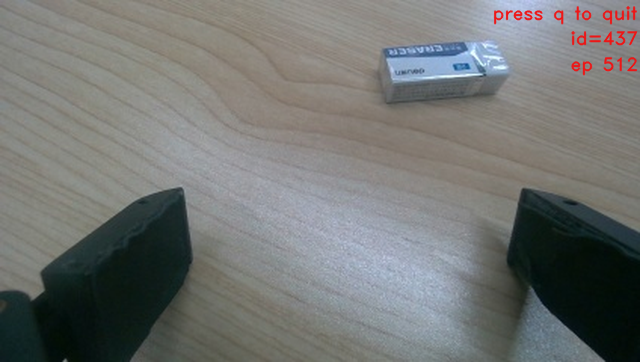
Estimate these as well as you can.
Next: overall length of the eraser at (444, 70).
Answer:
Approx. 4.5 cm
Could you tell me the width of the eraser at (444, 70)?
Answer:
Approx. 2.0 cm
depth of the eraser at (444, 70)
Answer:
Approx. 11.4 cm
